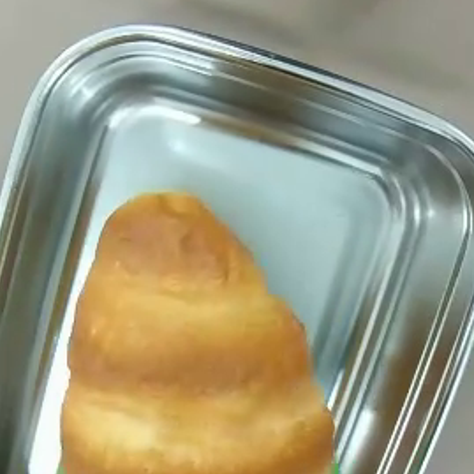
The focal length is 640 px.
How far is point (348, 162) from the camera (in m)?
0.20
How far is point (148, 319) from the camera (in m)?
0.10
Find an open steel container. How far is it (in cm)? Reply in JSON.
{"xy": [450, 286], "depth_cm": 17.1}
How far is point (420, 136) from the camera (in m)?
0.15
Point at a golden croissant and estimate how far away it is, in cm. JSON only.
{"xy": [196, 427], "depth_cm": 10.1}
